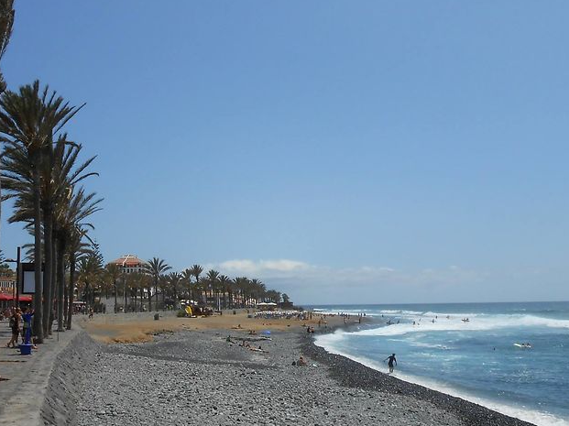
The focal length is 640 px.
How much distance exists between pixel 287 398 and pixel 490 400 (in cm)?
997

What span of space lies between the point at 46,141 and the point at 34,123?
0.71 m

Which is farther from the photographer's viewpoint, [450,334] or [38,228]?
[450,334]

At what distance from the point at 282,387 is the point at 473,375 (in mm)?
16026

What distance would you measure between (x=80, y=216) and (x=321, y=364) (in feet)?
48.7

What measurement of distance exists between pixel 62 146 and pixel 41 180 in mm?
2249

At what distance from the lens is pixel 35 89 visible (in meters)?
21.3

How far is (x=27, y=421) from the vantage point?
848 centimetres

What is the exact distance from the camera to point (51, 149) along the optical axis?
22.9m

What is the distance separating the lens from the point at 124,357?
79.9 ft

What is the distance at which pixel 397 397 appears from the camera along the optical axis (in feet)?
73.0

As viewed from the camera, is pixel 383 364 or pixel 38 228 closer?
pixel 38 228

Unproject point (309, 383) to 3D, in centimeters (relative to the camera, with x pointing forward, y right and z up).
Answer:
(2425, 92, -646)

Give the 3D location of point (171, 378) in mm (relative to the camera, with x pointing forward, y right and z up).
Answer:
(19465, -3475, -5110)

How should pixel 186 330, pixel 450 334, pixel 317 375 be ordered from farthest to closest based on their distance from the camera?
pixel 450 334 > pixel 186 330 > pixel 317 375

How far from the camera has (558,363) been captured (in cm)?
4122

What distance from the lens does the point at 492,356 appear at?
1769 inches

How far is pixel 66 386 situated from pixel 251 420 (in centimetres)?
419

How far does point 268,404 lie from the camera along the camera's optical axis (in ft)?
55.2

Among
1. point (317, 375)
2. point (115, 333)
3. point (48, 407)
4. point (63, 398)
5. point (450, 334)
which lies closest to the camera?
point (48, 407)

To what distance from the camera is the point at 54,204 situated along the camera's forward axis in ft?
85.1

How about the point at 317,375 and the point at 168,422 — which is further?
the point at 317,375

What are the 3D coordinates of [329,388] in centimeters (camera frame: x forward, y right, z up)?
(2322, 161, -638)
